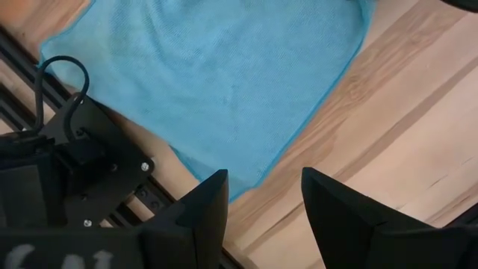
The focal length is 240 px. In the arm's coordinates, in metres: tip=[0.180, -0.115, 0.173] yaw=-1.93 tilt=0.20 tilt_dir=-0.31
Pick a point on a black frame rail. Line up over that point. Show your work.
Black frame rail: pixel (17, 116)
Where the gripper would land: (252, 130)
Gap right in the image: about -0.283 m
Gap up in the image: about 0.021 m
Image right, in the arm's axes = (cos(yaw), sin(yaw)) = (cos(-1.93), sin(-1.93)) = (-0.352, -0.936)
Image up, in the arm's axes = (-sin(yaw), cos(yaw)) = (0.936, -0.352)
Move = gap right * image right + gap up * image up = -0.283 * (-0.352, -0.936) + 0.021 * (0.936, -0.352) = (0.119, 0.257) m
New position = tip + move = (0.180, -0.115) + (0.119, 0.257) = (0.299, 0.142) m
Length of the move = sqrt(0.119^2 + 0.257^2) = 0.283 m
Already lined up (within 0.02 m)? 0.283 >= 0.02, so no
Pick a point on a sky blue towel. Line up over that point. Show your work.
Sky blue towel: pixel (218, 71)
Where the gripper would land: (252, 130)
Gap right in the image: about -0.039 m
Gap up in the image: about 0.071 m
Image right, in the arm's axes = (cos(yaw), sin(yaw)) = (cos(-1.93), sin(-1.93)) = (-0.352, -0.936)
Image up, in the arm's axes = (-sin(yaw), cos(yaw)) = (0.936, -0.352)
Move = gap right * image right + gap up * image up = -0.039 * (-0.352, -0.936) + 0.071 * (0.936, -0.352) = (0.080, 0.012) m
New position = tip + move = (0.180, -0.115) + (0.080, 0.012) = (0.260, -0.103) m
Length of the move = sqrt(0.080^2 + 0.012^2) = 0.081 m
Already lined up (within 0.02 m)? 0.081 >= 0.02, so no
